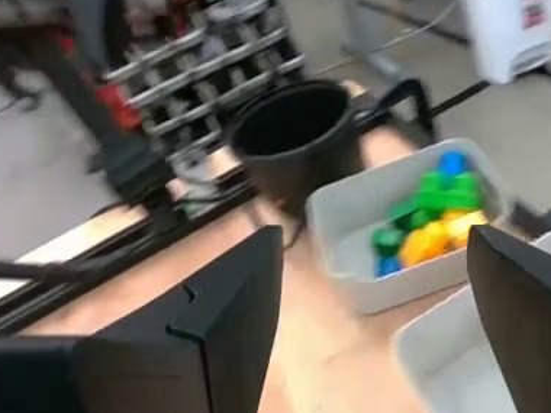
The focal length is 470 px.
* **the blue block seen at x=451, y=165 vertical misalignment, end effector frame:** Down: 0.128 m
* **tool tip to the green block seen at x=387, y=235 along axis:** 0.368 m
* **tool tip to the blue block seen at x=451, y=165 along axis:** 0.389 m
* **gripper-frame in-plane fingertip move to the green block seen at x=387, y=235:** Right: 0.054 m; down: 0.203 m
